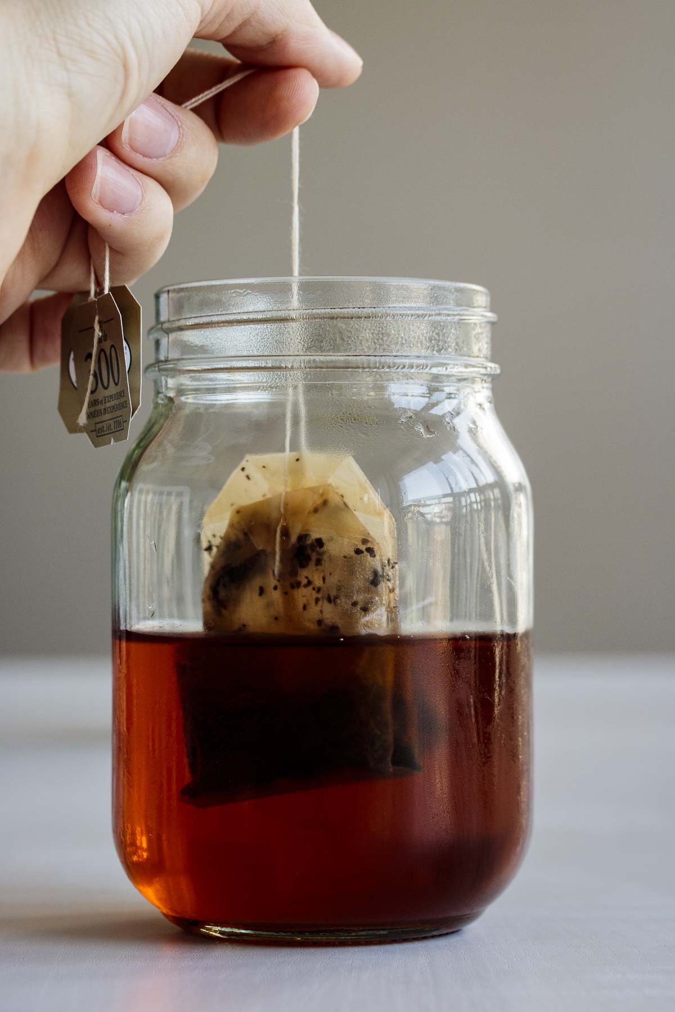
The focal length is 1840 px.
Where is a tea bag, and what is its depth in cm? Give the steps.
Location: (297, 636)
Endpoints: (288, 790), (307, 453)
Size in the image = √((307 − 288)² + (790 − 453)²) = 338 px
True size ≈ 6.1 cm
Distance = focal length × true size / size in the image = 1840 × 6.1 / 338 = 33.2 cm
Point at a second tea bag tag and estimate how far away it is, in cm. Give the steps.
Location: (106, 369)
Endpoints: (97, 445), (106, 293)
Size in the image = √((106 − 97)² + (445 − 293)²) = 152 px
True size ≈ 3.1 cm
Distance = focal length × true size / size in the image = 1840 × 3.1 / 152 = 37.5 cm
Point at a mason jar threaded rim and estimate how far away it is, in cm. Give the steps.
Location: (320, 322)
Endpoints: (156, 322), (493, 319)
Size in the image = √((493 − 156)² + (322 − 319)²) = 337 px
True size ≈ 6.5 cm
Distance = focal length × true size / size in the image = 1840 × 6.5 / 337 = 35.5 cm
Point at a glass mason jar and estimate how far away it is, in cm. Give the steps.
Location: (321, 617)
Endpoints: (321, 940), (326, 283)
Size in the image = √((326 − 321)² + (940 − 283)²) = 657 px
True size ≈ 12.3 cm
Distance = focal length × true size / size in the image = 1840 × 12.3 / 657 = 34.4 cm
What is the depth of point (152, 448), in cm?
36.7
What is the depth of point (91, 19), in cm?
31.8
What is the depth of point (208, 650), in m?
0.336
